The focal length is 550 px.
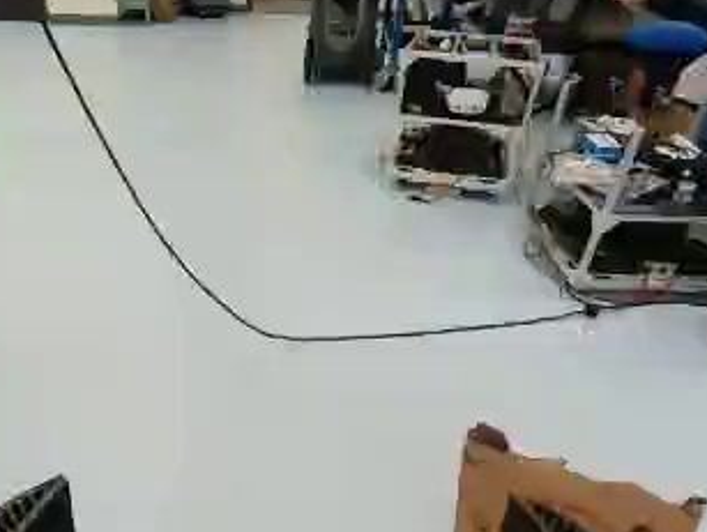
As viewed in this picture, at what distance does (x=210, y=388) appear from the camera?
142.4 cm

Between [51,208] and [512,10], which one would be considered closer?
[51,208]

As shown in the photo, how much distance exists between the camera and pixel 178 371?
1467 mm

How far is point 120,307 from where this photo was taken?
1697mm

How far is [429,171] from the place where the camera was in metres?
2.62

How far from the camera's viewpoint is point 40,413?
125.5 centimetres

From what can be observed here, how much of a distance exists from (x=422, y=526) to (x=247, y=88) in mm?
3565

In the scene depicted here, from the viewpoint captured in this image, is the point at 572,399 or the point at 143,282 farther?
the point at 143,282

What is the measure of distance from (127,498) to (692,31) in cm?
267.8

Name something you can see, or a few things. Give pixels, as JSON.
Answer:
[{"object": "bag", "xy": [491, 512]}, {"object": "black cable", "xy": [279, 337]}]

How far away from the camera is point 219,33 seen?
18.985ft

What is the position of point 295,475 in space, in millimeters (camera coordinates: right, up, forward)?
(-130, -479, 1197)

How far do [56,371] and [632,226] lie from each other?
1.87m

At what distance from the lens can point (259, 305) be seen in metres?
1.79

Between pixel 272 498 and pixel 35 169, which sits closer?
pixel 272 498

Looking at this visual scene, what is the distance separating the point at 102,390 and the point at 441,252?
1.35 m

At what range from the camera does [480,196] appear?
2659 mm

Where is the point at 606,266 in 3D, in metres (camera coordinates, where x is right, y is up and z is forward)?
(0.818, -0.014, 1.944)
